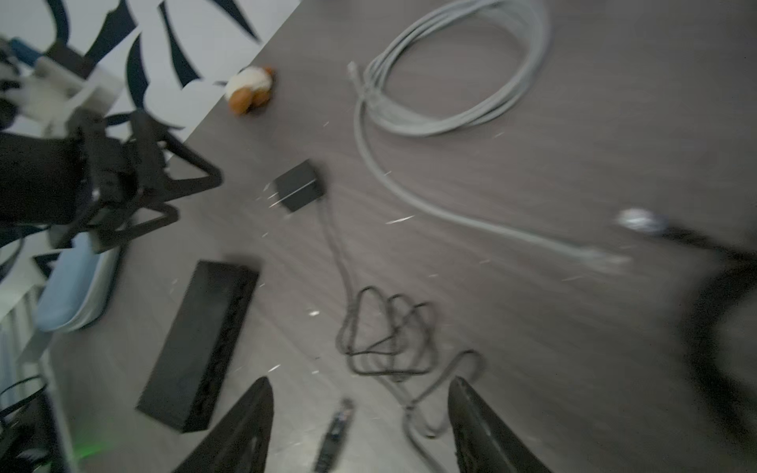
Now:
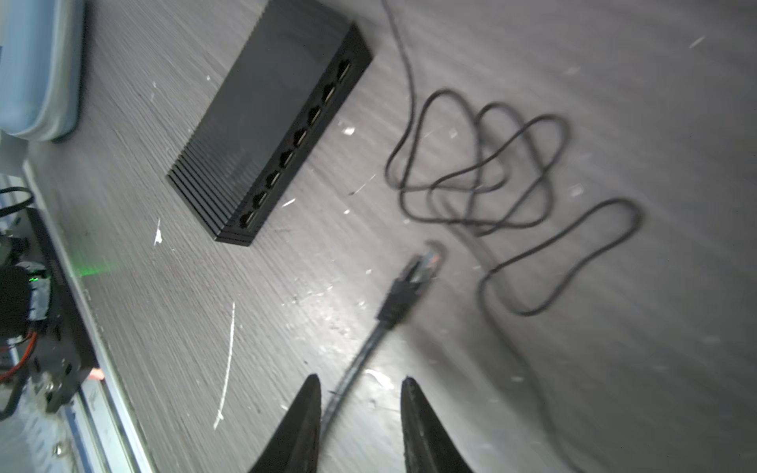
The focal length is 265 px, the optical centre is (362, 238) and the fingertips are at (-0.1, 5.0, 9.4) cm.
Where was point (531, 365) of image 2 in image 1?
out of view
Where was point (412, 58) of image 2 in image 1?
[347, 265]
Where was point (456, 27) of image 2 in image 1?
[371, 249]
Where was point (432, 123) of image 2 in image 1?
[364, 307]
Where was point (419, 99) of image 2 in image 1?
[354, 291]
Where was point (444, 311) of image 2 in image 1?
[386, 444]
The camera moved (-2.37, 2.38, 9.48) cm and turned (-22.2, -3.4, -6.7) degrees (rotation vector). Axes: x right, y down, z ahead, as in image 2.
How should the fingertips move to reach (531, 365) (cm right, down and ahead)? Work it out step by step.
In image 1: out of view, so can't triangulate
Depth by eye ~ 11.9 cm
Right of the camera ~ 7.6 cm
Down from the camera ~ 5.3 cm
From the fingertips = (right, down, depth) - fingertips = (7.6, 5.3, 11.9) - (-0.1, 5.0, 9.4) = (7.7, 0.3, 2.5) cm
Between the fingers? no
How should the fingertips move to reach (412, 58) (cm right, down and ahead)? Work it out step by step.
In image 1: (347, 265)
Lens distortion: small, but non-square pixels can throw off triangulation
Depth by eye ~ 15.3 cm
Right of the camera ~ 2.9 cm
Down from the camera ~ -9.8 cm
From the fingertips = (right, down, depth) - fingertips = (2.9, -9.8, 15.3) - (-0.1, 5.0, 9.4) = (3.0, -14.8, 5.9) cm
Between the fingers? no
